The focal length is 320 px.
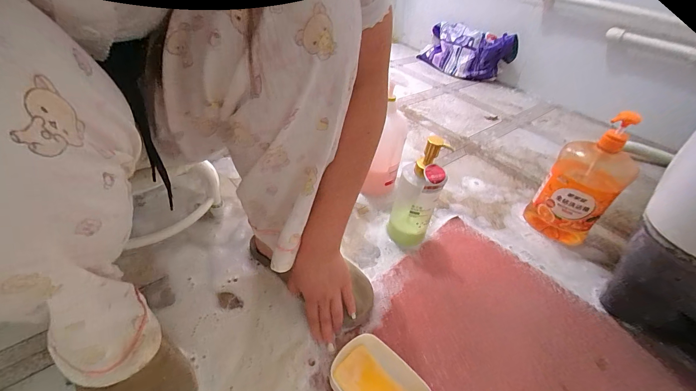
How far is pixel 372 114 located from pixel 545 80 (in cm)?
113.9

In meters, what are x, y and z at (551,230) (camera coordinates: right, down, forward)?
(0.421, 0.072, 0.664)

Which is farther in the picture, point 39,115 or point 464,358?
point 464,358

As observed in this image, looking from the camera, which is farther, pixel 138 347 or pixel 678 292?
pixel 678 292

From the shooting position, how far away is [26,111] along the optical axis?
130mm

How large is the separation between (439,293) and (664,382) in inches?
12.77

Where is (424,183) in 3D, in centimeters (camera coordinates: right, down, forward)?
(12.2, -1.9, 51.1)

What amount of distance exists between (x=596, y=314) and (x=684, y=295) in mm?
115

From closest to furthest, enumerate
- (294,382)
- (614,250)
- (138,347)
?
(138,347)
(294,382)
(614,250)

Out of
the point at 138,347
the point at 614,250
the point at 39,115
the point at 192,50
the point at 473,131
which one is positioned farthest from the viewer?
the point at 473,131

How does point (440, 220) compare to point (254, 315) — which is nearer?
point (254, 315)

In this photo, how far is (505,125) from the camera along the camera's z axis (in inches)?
42.44

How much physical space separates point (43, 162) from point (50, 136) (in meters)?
0.012

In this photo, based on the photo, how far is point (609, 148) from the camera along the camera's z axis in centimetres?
56.7

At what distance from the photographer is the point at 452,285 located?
1.810ft

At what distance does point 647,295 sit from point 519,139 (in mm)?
586

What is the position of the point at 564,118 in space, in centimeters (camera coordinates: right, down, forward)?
(85.2, -30.4, 126.3)

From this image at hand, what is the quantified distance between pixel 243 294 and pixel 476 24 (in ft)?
4.211

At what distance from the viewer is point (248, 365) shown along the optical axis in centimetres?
41.7

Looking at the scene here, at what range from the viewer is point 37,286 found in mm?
181

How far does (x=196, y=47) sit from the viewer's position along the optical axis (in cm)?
25.3

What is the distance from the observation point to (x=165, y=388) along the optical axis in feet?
1.194

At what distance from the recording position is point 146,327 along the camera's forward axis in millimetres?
367
